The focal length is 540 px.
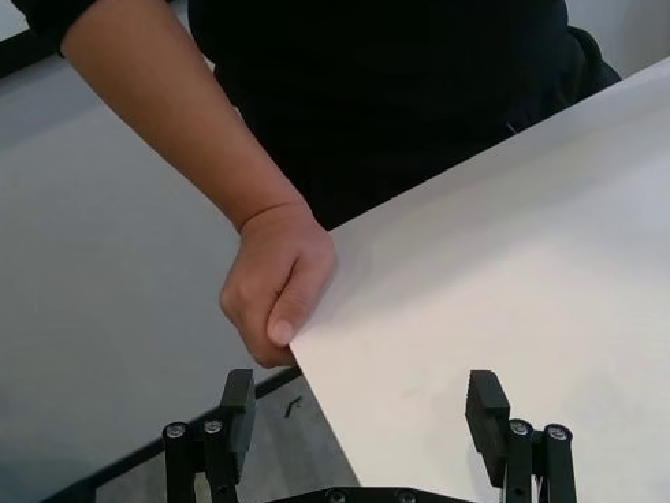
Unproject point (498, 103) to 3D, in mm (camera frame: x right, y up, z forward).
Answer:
(147, 134, 484)

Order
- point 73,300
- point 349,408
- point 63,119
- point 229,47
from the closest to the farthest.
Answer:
1. point 349,408
2. point 229,47
3. point 63,119
4. point 73,300

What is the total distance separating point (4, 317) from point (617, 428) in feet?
4.331

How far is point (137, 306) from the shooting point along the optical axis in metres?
1.303

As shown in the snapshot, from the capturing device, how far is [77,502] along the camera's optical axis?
4.664ft

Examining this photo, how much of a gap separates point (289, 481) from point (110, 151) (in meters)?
0.845

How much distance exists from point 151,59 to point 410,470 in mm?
312

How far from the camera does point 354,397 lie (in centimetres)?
28.6

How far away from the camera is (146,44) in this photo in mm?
369

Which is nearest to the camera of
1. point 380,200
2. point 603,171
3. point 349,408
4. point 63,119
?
point 349,408

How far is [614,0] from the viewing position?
4.622 ft

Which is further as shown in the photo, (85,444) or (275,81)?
(85,444)

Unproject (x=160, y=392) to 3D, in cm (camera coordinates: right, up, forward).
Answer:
(-47.0, -38.1, 143.5)

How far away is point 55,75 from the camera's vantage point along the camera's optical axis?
102.7 centimetres

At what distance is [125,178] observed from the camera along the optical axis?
1.159m

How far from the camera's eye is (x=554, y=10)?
47.0 cm

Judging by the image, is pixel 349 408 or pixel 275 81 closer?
pixel 349 408

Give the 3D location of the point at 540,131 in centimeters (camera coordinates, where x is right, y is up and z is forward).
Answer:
(18.1, 10.5, 47.3)

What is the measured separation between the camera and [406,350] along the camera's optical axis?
29.8cm

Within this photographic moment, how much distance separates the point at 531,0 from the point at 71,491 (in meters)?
1.605

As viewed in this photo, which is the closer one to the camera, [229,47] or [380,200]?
[229,47]

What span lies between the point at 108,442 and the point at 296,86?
52.45 inches

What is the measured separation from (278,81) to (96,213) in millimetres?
869
